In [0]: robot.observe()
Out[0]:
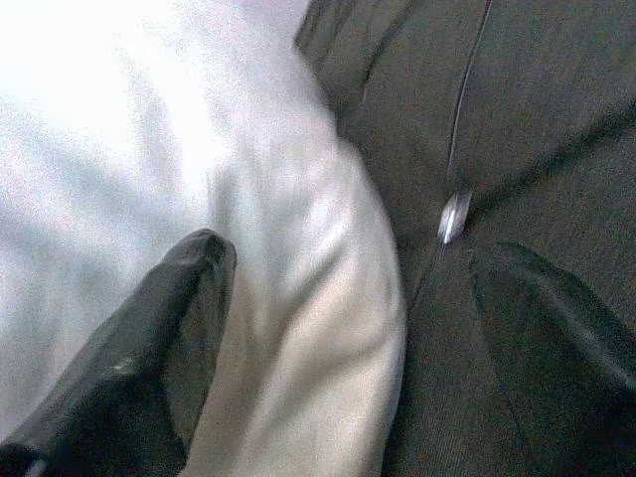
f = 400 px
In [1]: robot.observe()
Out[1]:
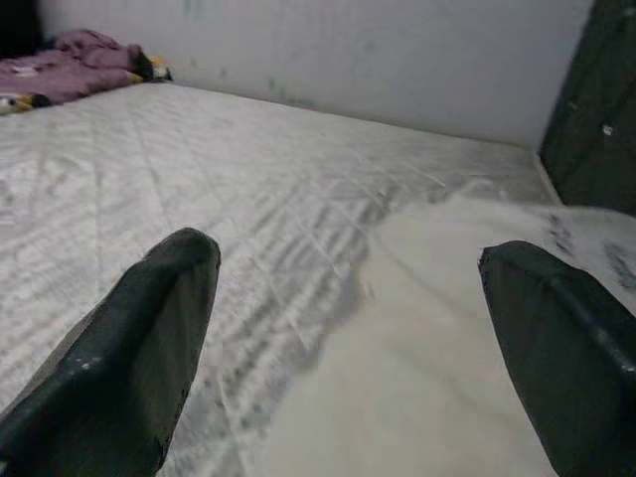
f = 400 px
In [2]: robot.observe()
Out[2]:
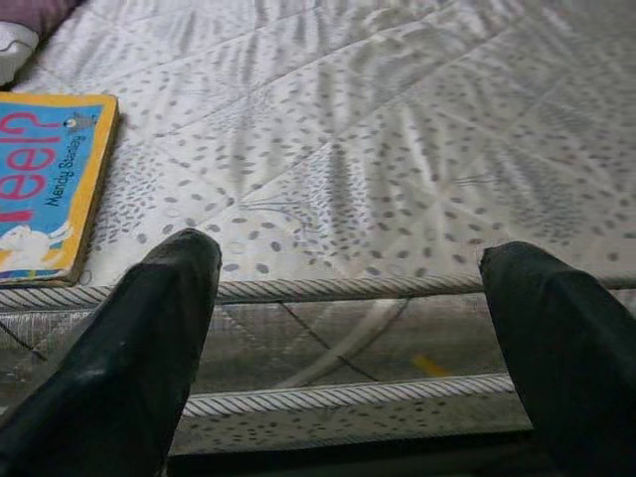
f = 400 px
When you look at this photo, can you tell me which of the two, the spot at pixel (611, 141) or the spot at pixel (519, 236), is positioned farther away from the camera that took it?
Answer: The spot at pixel (611, 141).
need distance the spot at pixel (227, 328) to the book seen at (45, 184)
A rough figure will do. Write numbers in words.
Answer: One hundred fifty-one millimetres.
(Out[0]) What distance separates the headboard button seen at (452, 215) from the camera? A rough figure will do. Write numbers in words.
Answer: Two hundred one millimetres.
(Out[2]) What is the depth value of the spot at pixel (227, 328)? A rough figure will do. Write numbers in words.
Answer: Two hundred twenty millimetres.
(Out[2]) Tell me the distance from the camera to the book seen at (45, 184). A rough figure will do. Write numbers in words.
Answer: Two hundred fifty-four millimetres.
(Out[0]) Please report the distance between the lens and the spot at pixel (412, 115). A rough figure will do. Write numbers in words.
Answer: Two hundred fifty-nine millimetres.
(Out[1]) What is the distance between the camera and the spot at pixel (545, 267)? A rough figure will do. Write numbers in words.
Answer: Eighty-one millimetres.
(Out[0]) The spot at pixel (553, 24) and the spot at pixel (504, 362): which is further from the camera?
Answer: The spot at pixel (553, 24).
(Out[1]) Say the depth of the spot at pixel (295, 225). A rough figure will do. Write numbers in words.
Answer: Six hundred fifty millimetres.
